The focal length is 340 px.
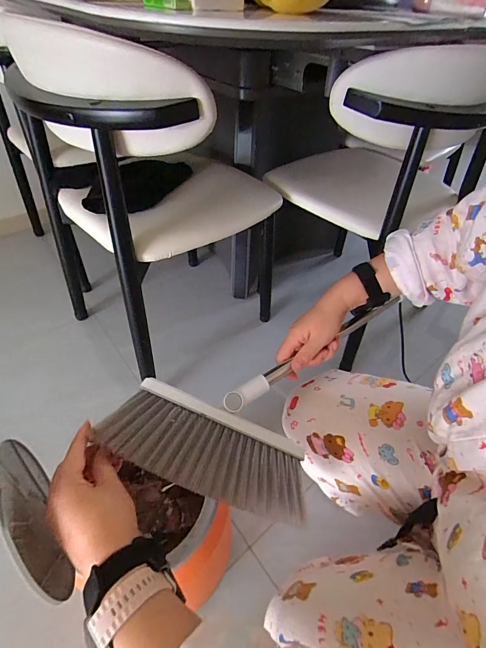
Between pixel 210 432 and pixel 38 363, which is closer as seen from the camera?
pixel 210 432

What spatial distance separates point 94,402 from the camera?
0.921m

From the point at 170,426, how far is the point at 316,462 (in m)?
0.227

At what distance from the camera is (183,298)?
121.4cm

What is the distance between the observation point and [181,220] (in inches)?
27.73

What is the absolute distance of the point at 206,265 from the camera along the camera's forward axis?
130.1cm

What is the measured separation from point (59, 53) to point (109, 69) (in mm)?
74

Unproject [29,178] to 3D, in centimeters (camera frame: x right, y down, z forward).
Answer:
(-74.9, -51.7, 120.5)

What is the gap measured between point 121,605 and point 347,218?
71.5 centimetres

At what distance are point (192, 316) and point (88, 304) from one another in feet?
1.127

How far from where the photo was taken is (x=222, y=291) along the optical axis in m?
1.250

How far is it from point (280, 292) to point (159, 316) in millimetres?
423

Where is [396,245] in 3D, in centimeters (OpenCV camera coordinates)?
(21.9, -11.3, 46.0)

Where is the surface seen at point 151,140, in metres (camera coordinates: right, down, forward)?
(-0.136, -0.277, 0.496)

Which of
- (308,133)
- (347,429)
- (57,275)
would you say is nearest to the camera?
(347,429)

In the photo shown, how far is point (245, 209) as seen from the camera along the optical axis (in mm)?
768

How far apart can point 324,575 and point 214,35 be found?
0.644m

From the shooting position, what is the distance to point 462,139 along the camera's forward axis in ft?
2.065

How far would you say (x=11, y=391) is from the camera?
941 mm

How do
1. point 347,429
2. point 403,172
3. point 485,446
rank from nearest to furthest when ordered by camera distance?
point 485,446 < point 347,429 < point 403,172

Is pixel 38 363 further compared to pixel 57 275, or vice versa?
pixel 57 275

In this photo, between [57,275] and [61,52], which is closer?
[61,52]

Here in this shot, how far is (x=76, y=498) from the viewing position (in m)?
0.338
